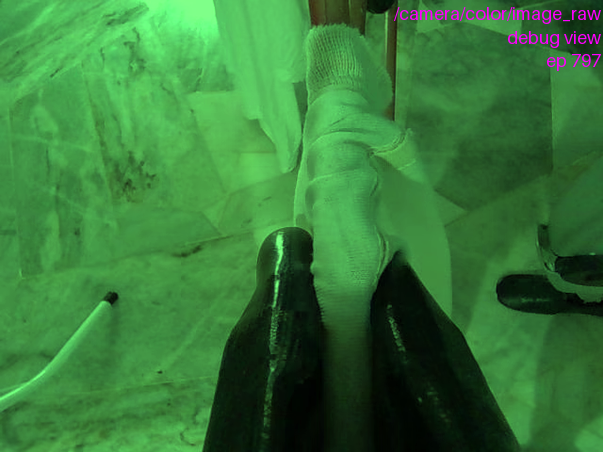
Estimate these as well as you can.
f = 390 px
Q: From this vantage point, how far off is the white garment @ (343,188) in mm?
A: 78
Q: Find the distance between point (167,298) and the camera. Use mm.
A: 850
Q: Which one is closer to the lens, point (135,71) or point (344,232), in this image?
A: point (344,232)
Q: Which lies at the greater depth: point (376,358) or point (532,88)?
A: point (532,88)
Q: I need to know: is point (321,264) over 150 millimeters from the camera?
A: no
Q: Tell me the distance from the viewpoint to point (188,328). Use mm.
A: 811
